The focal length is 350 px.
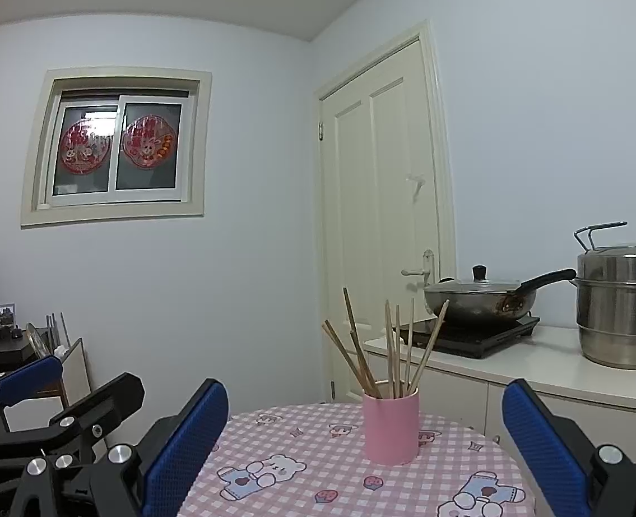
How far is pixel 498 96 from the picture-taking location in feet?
3.280

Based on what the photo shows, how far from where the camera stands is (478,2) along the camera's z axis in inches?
39.60

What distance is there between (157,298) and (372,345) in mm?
1203

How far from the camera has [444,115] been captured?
121.9 centimetres

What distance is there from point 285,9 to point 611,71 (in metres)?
1.815

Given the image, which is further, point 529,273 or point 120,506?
point 529,273

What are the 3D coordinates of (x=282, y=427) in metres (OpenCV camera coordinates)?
(-0.070, 0.298, 0.569)

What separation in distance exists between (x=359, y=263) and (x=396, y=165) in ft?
1.709

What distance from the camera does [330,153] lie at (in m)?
1.918

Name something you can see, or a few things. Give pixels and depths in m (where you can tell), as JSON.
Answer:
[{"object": "chopsticks", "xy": [394, 349]}, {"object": "wok", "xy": [484, 299], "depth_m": 0.728}, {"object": "white counter", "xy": [590, 383], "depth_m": 0.425}, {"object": "steel steamer pot", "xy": [630, 304], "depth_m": 0.436}]

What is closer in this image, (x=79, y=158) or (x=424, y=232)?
(x=424, y=232)

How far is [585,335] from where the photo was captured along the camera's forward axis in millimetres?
552

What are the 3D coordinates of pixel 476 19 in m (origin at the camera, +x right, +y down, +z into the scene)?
(0.579, -0.963, 1.029)

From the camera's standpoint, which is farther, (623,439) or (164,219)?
(164,219)

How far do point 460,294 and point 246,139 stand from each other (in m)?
1.545

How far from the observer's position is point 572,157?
0.795 m

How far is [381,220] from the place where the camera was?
5.132 feet

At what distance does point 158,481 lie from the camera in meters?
0.068
